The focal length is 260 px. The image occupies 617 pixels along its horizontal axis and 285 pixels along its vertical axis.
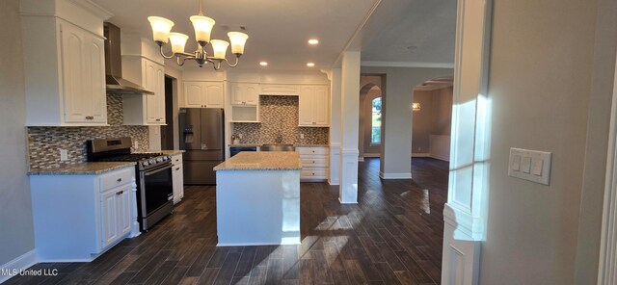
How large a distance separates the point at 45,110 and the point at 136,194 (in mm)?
1222

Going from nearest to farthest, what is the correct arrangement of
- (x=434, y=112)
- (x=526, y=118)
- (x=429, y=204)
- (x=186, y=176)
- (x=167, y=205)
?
1. (x=526, y=118)
2. (x=167, y=205)
3. (x=429, y=204)
4. (x=186, y=176)
5. (x=434, y=112)

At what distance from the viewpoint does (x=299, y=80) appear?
19.8 ft

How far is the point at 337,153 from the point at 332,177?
57 centimetres

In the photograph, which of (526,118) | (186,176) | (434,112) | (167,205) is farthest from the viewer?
(434,112)

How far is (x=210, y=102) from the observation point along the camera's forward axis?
577cm

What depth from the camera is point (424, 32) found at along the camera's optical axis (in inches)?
151

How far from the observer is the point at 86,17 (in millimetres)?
2689

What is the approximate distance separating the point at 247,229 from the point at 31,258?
1962mm

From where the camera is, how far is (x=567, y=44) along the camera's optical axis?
859mm

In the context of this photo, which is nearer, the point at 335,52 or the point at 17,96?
the point at 17,96

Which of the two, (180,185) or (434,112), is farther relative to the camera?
(434,112)

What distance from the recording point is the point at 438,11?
3094mm

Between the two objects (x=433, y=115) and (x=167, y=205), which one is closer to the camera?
(x=167, y=205)

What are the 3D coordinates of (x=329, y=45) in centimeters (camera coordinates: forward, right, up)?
(405, 33, 153)

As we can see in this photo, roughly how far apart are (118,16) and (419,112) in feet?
33.3

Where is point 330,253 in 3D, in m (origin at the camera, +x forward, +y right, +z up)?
(2.71, 0.23, -1.17)

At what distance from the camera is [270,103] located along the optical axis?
6.37 metres

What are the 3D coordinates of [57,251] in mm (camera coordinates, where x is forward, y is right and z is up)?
(2477, -2422, -1055)

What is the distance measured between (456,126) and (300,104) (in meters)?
4.88

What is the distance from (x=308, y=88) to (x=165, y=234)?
417cm

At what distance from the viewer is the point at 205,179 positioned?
18.0 feet

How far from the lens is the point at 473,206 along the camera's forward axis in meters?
1.24
